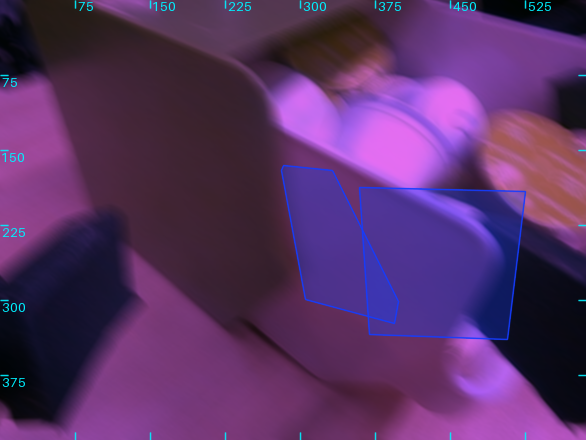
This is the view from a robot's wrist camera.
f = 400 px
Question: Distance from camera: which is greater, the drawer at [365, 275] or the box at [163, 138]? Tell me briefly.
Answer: It's the box.

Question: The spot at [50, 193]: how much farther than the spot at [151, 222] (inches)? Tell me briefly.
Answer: Something like 2.6 inches.

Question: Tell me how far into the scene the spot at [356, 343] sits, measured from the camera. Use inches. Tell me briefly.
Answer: 4.7 inches.

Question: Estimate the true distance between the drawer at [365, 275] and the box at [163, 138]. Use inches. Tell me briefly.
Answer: Looks like 3.2 inches.

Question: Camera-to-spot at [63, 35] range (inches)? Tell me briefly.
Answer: Approximately 5.6 inches.

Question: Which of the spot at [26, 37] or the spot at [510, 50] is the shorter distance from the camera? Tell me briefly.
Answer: The spot at [510, 50].

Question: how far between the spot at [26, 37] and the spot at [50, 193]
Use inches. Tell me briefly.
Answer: They're about 33.7 inches apart.

